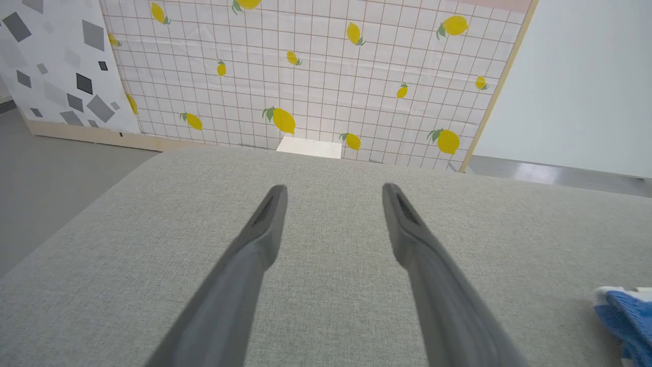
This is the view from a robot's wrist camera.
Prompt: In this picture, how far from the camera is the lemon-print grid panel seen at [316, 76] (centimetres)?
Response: 77.9 cm

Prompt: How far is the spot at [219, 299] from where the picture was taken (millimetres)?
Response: 60 mm

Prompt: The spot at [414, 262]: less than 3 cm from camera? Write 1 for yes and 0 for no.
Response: 0

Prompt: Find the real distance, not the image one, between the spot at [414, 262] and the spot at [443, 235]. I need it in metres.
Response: 0.215 m

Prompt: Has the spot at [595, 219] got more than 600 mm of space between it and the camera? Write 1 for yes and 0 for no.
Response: 0

